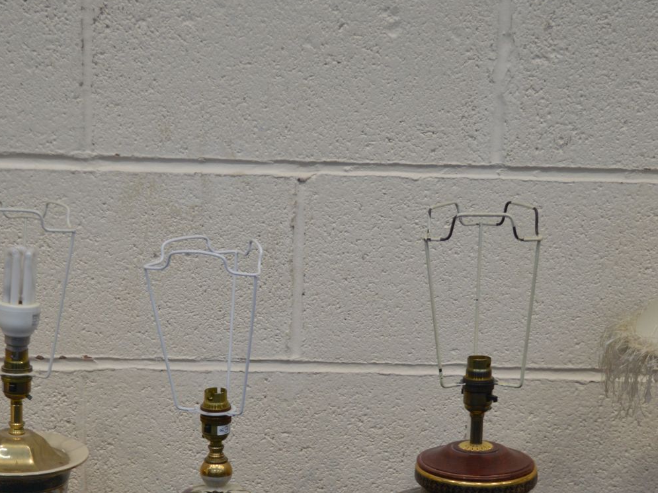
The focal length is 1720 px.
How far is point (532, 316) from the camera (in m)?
1.789
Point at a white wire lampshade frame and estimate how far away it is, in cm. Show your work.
Position in the image: (481, 222)
Opposite edges: (481, 212), (499, 386)
Size in the image = √((499 - 481)² + (386 - 212)²) = 175 px
Actual size ≈ 17.9 cm
Depth = focal length × actual size / size in the image = 1720 × 17.9 / 175 = 175.9 cm
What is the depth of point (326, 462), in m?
1.837
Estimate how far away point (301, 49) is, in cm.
172.0
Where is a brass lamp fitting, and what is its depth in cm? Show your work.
Position in the image: (215, 433)
Opposite edges: (215, 388), (217, 480)
Size in the image = √((217 - 215)² + (480 - 388)²) = 92 px
Actual size ≈ 8.8 cm
Depth = focal length × actual size / size in the image = 1720 × 8.8 / 92 = 164.5 cm
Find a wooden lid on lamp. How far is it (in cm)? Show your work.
Position in the image: (475, 471)
Opposite edges: (416, 468), (535, 474)
Size in the image = √((535 - 416)² + (474 - 468)²) = 119 px
Actual size ≈ 11.1 cm
Depth = focal length × actual size / size in the image = 1720 × 11.1 / 119 = 160.4 cm
